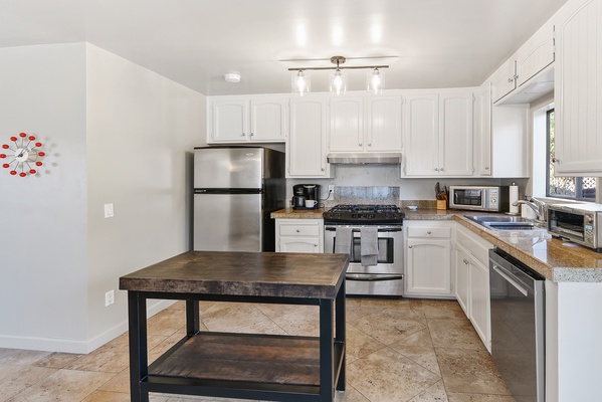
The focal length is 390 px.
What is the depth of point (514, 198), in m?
3.79
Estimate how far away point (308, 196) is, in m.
4.61
